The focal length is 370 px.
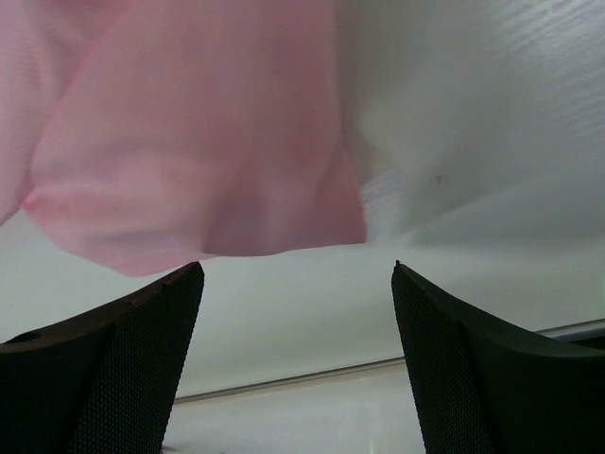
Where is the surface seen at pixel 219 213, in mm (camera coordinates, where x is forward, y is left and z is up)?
(158, 39, 5)

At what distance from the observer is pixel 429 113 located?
0.383 feet

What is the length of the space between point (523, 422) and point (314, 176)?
9.9 cm

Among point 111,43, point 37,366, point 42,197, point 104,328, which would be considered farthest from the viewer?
point 42,197

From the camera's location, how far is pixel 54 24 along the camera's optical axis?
111mm

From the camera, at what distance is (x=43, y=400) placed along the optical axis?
6.4 centimetres

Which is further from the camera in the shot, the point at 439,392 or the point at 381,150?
the point at 381,150

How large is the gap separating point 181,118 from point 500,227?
127mm

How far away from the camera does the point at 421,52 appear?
0.104 meters

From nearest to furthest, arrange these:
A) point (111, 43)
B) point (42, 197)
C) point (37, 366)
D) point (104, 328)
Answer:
point (37, 366), point (104, 328), point (111, 43), point (42, 197)

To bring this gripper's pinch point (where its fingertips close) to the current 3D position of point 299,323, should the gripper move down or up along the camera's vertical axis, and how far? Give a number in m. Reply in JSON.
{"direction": "down", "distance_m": 0.040}

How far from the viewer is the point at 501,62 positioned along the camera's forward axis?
103 mm

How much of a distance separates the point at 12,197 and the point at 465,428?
7.69 inches

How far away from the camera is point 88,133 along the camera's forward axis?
5.43 inches

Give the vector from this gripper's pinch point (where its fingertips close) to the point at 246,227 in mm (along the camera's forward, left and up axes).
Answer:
(14, 23, 18)

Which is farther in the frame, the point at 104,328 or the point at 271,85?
the point at 271,85

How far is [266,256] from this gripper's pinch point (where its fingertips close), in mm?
34

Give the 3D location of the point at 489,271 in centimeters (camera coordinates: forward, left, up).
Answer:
(16.5, -8.0, -2.1)

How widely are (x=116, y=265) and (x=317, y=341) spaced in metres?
0.125

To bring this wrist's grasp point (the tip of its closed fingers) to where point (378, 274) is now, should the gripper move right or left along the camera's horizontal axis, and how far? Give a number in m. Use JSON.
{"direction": "right", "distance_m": 0.038}

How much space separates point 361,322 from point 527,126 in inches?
5.27

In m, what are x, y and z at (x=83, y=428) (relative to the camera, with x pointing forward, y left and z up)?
(0.075, 0.046, -0.042)

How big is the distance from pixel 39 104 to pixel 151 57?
0.052 m

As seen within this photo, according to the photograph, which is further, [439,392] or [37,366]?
[439,392]

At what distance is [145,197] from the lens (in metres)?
0.156

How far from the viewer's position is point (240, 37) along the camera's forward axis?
108 millimetres

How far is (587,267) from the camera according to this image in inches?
6.11
